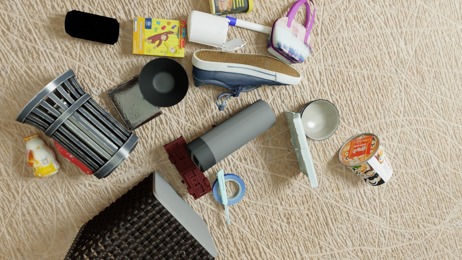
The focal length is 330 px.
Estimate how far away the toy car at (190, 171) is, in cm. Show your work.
Edge pixels: (171, 141), (203, 195)
Real size across the line of sight ≈ 16.9 cm
Size in the image = √((203 − 171)² + (195 − 141)²) = 63 px
Distance = focal length × real size / size in the image = 330 × 16.9 / 63 = 88.5 cm
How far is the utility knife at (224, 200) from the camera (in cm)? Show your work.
Edge pixels: (220, 169), (228, 224)
Real size across the line of sight ≈ 15.8 cm
Size in the image = √((228 − 220)² + (224 − 169)²) = 56 px
Distance = focal length × real size / size in the image = 330 × 15.8 / 56 = 93.1 cm
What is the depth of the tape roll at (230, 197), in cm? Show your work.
Edge pixels: (212, 189), (245, 189)
Real size across the line of sight ≈ 9.6 cm
Size in the image = 245 − 212 = 33 px
Distance = focal length × real size / size in the image = 330 × 9.6 / 33 = 96.0 cm
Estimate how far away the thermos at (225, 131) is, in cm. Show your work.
Edge pixels: (191, 160), (271, 108)
Real size across the line of sight ≈ 24.8 cm
Size in the image = √((271 − 191)² + (160 − 108)²) = 95 px
Distance = focal length × real size / size in the image = 330 × 24.8 / 95 = 86.1 cm
